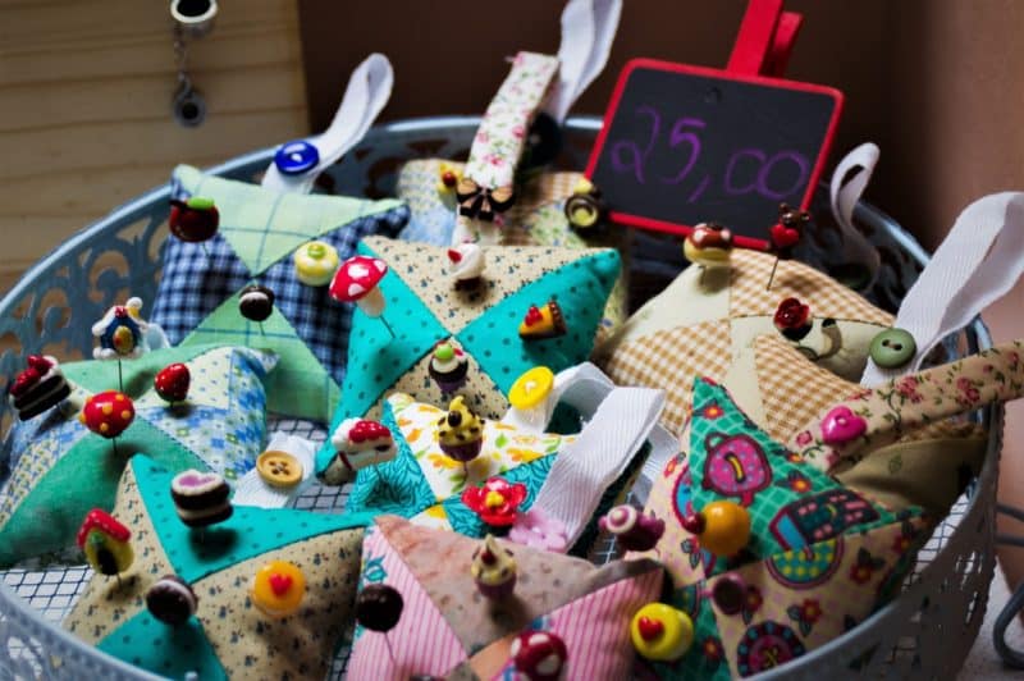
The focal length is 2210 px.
<question>Is the star-shaped patchwork pincushion @ [272, 268]'s width under 20 cm? Yes or no?</question>
<answer>yes</answer>
<question>What gripper opening do I need for the mushroom-topped pin @ [361, 286] in centimeters? Number only.</question>
<answer>1.9</answer>
<question>4 cm of clearance, enough for the decorative pin @ [120, 334]? Yes or no?</question>
<answer>yes</answer>
<question>What would you say the width of the white ribbon loop @ [598, 457] is in centimeters? Number only.</question>
<answer>1.7</answer>
<question>The star-shaped patchwork pincushion @ [272, 268] is how far from the mushroom-topped pin @ [361, 286] in centimeters? Number only.</question>
<answer>6.0</answer>
<question>Which is nearer to us in this shot, the white ribbon loop @ [598, 457] or the star-shaped patchwork pincushion @ [272, 268]?</question>
<answer>white ribbon loop</answer>
